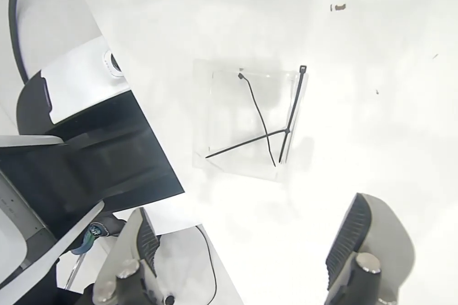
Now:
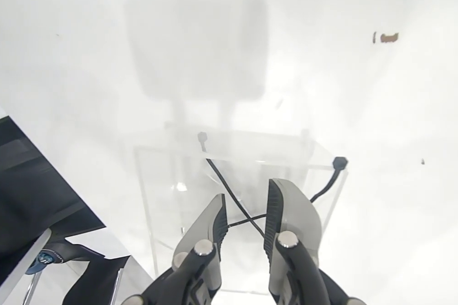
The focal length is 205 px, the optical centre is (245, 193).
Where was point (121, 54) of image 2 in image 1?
[187, 28]
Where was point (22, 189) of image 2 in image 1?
[90, 164]
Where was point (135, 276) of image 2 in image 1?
[161, 267]
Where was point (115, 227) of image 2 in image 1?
[169, 150]
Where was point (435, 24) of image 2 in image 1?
out of view
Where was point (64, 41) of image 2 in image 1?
[158, 22]
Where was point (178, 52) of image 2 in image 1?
[218, 24]
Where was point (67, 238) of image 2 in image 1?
[115, 213]
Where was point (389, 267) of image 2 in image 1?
[367, 188]
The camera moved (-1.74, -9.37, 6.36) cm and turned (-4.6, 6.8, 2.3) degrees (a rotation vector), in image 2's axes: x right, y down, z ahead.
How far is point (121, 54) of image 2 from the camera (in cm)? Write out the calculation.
Same point in image 1: (187, 28)
Lens distortion: small
With the camera's turn undone = (187, 28) rotated by (4.6, -6.8, -2.3) degrees = (146, -7)
Disparity in y = -7 − 54 = -61 px
Pixels from centre = -7 − 193 = -200 px
Depth = (focal length × move down − pixels from centre × move ahead) ÷ disparity = (205 × (-9.37) − (-200) × 6.36) ÷ (-61) = (-1920.85 − (-1272)) ÷ (-61) = -648.85 ÷ (-61) = 10.6 cm
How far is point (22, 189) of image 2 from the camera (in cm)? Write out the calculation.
Same point in image 1: (90, 164)
Lens distortion: small
With the camera's turn undone = (90, 164) rotated by (4.6, -6.8, -2.3) degrees = (43, 150)
Disparity in y = 150 − 189 = -39 px
Pixels from centre = 150 − 193 = -43 px
Depth = (focal length × move down − pixels from centre × move ahead) ÷ disparity = (205 × (-9.37) − (-43) × 6.36) ÷ (-39) = (-1920.85 − (-273.48)) ÷ (-39) = -1647.37 ÷ (-39) = 42.2 cm
